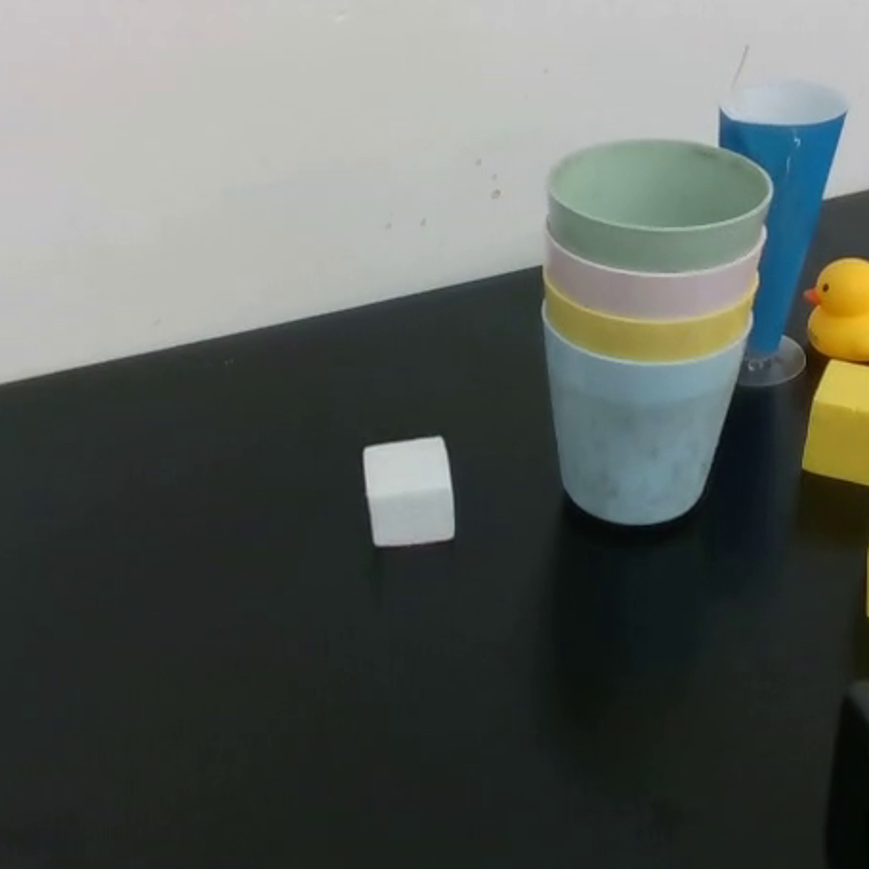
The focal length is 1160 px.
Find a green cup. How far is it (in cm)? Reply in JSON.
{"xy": [636, 205], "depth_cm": 44.7}
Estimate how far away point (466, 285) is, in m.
0.675
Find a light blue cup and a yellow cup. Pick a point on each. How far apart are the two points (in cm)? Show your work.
Light blue cup: pixel (636, 424), depth ≈ 44.7 cm
Yellow cup: pixel (610, 335), depth ≈ 42.4 cm
Offset across the image ≈ 3.4 cm
Depth offset = 44.7 - 42.4 = 2.3 cm
Straight-line distance = √(offset across the image² + depth offset²) = √(3.4² + 2.3²) = 4.1 cm
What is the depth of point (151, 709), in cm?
40.8
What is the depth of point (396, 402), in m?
0.571
